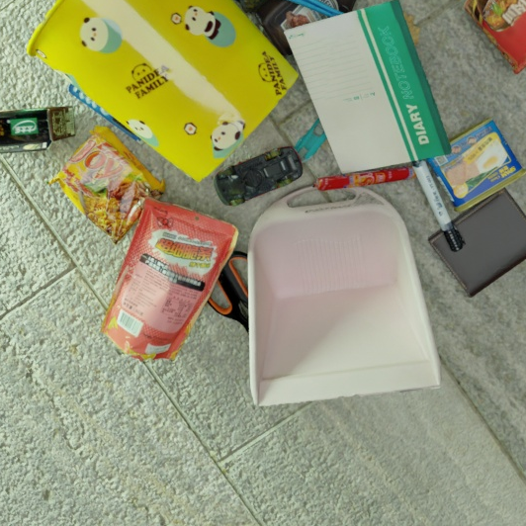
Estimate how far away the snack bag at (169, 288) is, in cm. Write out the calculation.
Edges: (194, 211), (140, 359)
True span ≈ 20.4 cm
Span in pixels = √((194 - 140)² + (359 - 211)²) = 158 px
Focal length ≈ 910 px
Distance = focal length · true span / span in pixels = 910 · 20.4 / 158 = 117.5 cm
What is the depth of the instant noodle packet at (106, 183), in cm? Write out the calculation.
Edges: (72, 155), (139, 216)
True span ≈ 12.0 cm
Span in pixels = √((139 - 72)² + (216 - 155)²) = 91 px
Distance = focal length · true span / span in pixels = 910 · 12.0 / 91 = 120.0 cm
